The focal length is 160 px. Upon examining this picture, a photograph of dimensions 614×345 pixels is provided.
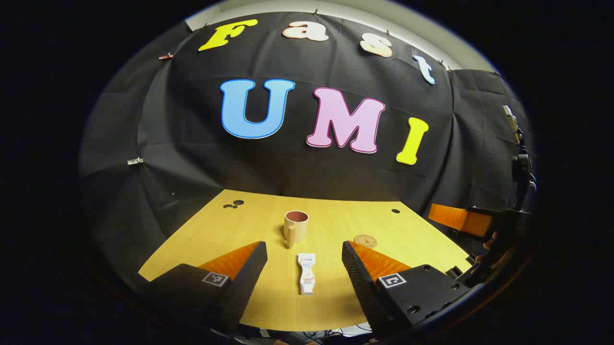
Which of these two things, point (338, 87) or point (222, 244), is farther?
point (338, 87)

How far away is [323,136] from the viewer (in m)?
0.665

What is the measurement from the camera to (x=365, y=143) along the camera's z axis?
684 millimetres

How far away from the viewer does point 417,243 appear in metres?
0.448

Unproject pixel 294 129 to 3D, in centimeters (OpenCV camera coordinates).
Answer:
(-5.0, -23.4, 64.8)

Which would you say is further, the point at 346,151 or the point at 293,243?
the point at 346,151

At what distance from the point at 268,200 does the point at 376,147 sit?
62.9 centimetres

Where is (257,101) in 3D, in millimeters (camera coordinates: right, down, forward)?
(-208, -365, 569)

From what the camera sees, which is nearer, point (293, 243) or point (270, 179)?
point (293, 243)

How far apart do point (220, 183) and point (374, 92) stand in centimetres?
94.7

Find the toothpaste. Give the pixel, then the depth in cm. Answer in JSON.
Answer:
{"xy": [307, 273], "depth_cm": 30.6}

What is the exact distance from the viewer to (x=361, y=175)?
0.773 meters

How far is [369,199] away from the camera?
2.843 feet

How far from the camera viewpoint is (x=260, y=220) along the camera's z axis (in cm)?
56.7

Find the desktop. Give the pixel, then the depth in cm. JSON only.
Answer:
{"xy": [215, 230], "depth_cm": 44.0}

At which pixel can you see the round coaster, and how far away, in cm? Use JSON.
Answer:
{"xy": [366, 240], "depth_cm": 50.1}

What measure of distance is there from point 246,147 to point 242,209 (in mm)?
326

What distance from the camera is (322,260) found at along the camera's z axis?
1.280 ft

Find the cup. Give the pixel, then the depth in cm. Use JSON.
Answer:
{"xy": [295, 226], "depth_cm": 44.3}

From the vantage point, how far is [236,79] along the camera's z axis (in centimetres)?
50.0

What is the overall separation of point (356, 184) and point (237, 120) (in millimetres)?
694
